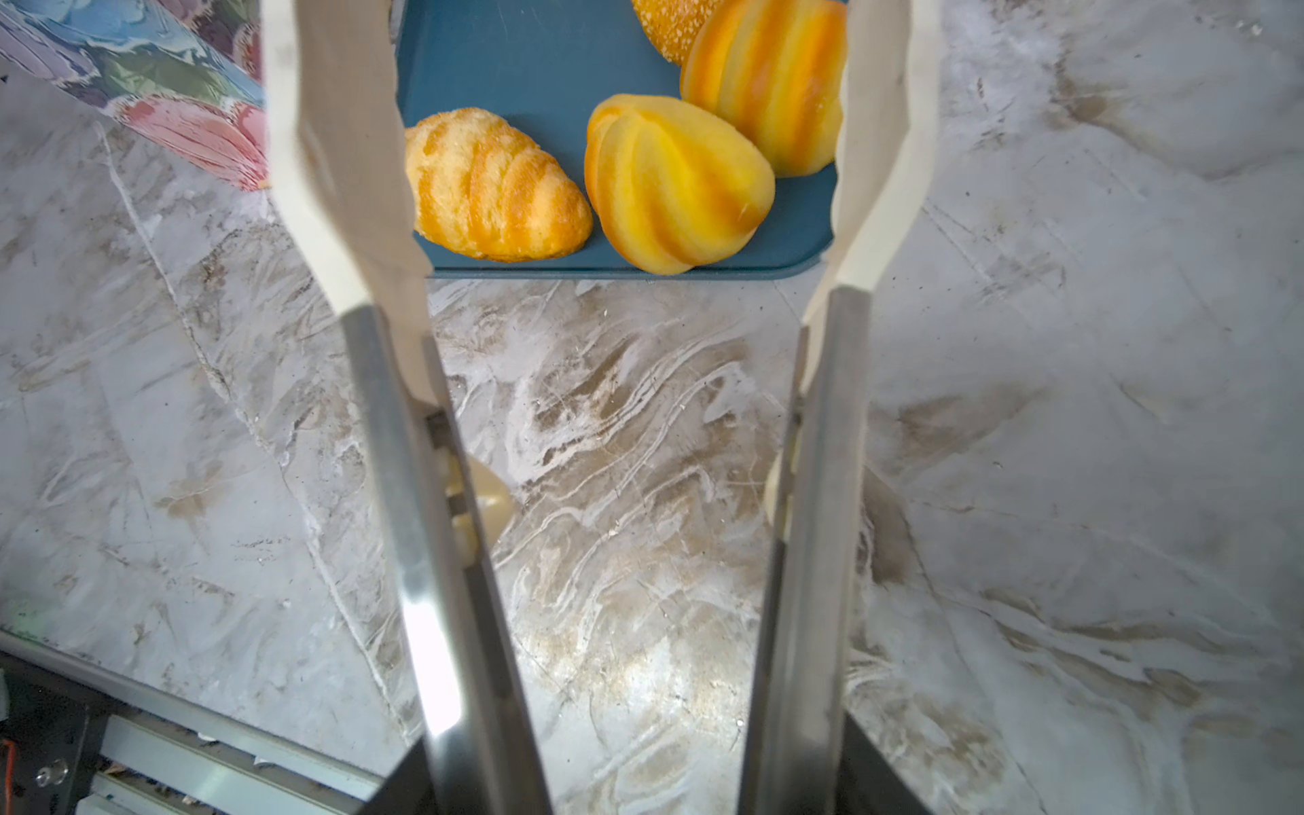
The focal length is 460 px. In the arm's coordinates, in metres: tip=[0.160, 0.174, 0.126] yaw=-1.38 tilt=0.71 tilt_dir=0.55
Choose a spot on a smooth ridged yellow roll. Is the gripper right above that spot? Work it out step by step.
Smooth ridged yellow roll: at (674, 184)
Where the gripper would land: (712, 574)
Error right in the picture ≈ 0.001 m
Error up in the picture ≈ 0.134 m
Picture right, in the arm's axes = (cos(yaw), sin(yaw)) = (cos(-1.38), sin(-1.38)) = (0.190, -0.982)
Picture up, in the arm's axes = (-sin(yaw), cos(yaw)) = (0.982, 0.190)
Move = error right · picture right + error up · picture up = 0.001 · (0.190, -0.982) + 0.134 · (0.982, 0.190) = (0.132, 0.024) m
Target = tip + move = (0.160, 0.174) + (0.132, 0.024) = (0.292, 0.198) m
Length of the move = √(0.132² + 0.024²) = 0.134 m
Lined up (within 0.02 m)? 0.134 ≥ 0.02, so no
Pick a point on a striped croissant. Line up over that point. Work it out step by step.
Striped croissant: at (494, 187)
Where the gripper would land: (712, 574)
Error right in the picture ≈ -0.089 m
Error up in the picture ≈ 0.166 m
Picture right, in the arm's axes = (cos(yaw), sin(yaw)) = (cos(-1.38), sin(-1.38)) = (0.190, -0.982)
Picture up, in the arm's axes = (-sin(yaw), cos(yaw)) = (0.982, 0.190)
Move = error right · picture right + error up · picture up = -0.089 · (0.190, -0.982) + 0.166 · (0.982, 0.190) = (0.146, 0.119) m
Target = tip + move = (0.160, 0.174) + (0.146, 0.119) = (0.306, 0.293) m
Length of the move = √(0.146² + 0.119²) = 0.188 m
Lined up before the move (within 0.02 m)? 0.188 ≥ 0.02, so no
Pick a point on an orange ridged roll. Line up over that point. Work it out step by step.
Orange ridged roll: at (766, 85)
Where the gripper would land: (712, 574)
Error right in the picture ≈ 0.035 m
Error up in the picture ≈ 0.179 m
Picture right, in the arm's axes = (cos(yaw), sin(yaw)) = (cos(-1.38), sin(-1.38)) = (0.190, -0.982)
Picture up, in the arm's axes = (-sin(yaw), cos(yaw)) = (0.982, 0.190)
Move = error right · picture right + error up · picture up = 0.035 · (0.190, -0.982) + 0.179 · (0.982, 0.190) = (0.182, 0.000) m
Target = tip + move = (0.160, 0.174) + (0.182, 0.000) = (0.342, 0.174) m
Length of the move = √(0.182² + 0.000²) = 0.182 m
Lined up before the move (within 0.02 m)? 0.182 ≥ 0.02, so no
